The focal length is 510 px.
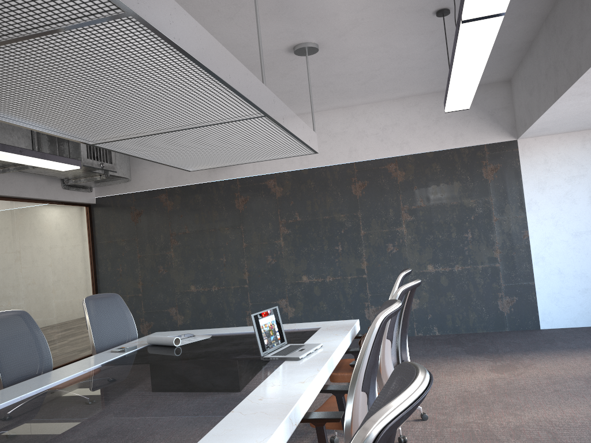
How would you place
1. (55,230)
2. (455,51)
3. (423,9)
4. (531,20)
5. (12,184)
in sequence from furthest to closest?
1. (55,230)
2. (12,184)
3. (531,20)
4. (423,9)
5. (455,51)

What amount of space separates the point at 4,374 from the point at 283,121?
255cm

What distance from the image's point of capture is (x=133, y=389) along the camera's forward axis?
8.95 ft

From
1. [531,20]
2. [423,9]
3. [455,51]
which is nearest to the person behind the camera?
[455,51]

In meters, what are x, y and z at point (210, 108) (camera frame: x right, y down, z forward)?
(-0.52, -0.70, 3.15)

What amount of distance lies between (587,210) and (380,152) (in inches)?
110

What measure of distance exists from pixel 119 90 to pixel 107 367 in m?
1.82

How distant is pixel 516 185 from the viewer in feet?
22.5

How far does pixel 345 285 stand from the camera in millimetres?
7395

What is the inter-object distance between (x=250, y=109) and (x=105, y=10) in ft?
4.98

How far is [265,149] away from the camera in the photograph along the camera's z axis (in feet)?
15.1

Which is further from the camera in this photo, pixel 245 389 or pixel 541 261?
pixel 541 261

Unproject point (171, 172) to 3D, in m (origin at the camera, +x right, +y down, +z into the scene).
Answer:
(-1.97, -0.77, 8.10)

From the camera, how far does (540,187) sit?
22.3 ft

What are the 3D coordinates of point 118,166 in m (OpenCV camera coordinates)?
(-2.58, -0.80, 7.47)

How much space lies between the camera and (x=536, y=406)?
156 inches

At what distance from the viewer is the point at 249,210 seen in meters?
7.78

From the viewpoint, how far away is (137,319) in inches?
322

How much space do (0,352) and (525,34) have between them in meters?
5.49

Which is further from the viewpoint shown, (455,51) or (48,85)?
(455,51)

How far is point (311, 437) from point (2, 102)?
9.76ft

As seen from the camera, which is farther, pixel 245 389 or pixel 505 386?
pixel 505 386

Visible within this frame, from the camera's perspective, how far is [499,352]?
18.9 ft
